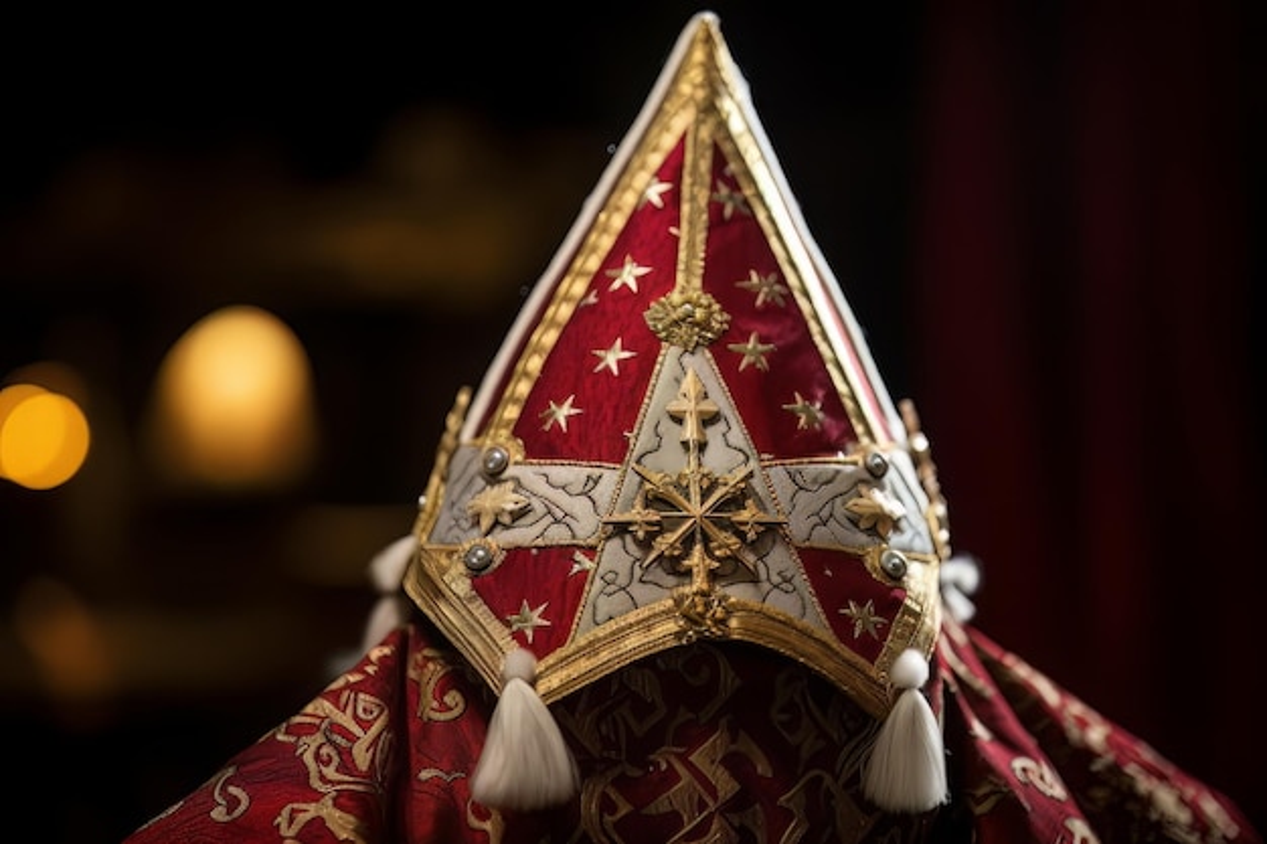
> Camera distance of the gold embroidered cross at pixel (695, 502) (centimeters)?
111.3 centimeters.
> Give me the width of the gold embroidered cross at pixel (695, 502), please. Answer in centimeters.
Something like 9.4 centimeters.
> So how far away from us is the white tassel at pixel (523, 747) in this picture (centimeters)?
106.6 centimeters or so.
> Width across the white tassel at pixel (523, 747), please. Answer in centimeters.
Approximately 4.4 centimeters.
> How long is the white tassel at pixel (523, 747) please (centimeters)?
I make the white tassel at pixel (523, 747) about 8.3 centimeters.
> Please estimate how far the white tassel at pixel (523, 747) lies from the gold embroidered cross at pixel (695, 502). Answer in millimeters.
About 160 millimeters.
